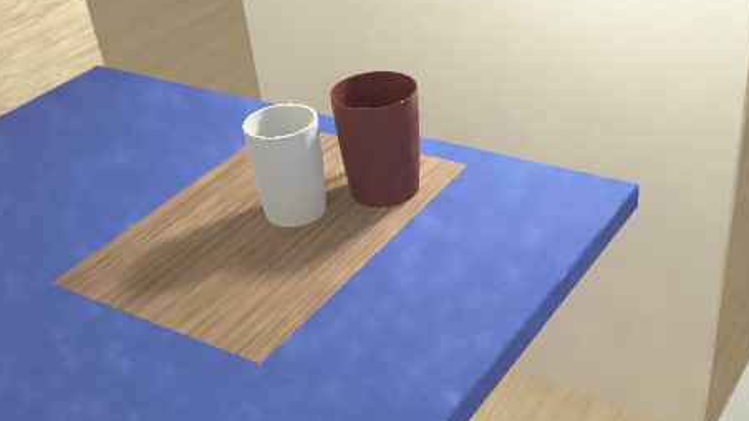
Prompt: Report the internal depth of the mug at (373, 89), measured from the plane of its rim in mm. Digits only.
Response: 110

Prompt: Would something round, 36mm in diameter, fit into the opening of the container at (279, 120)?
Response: Yes

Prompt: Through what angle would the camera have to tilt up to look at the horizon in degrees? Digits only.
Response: 32

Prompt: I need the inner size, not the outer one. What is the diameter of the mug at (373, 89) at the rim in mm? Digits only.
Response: 83

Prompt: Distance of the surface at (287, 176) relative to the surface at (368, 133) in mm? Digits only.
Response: 87

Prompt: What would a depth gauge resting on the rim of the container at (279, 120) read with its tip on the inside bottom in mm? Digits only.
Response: 99

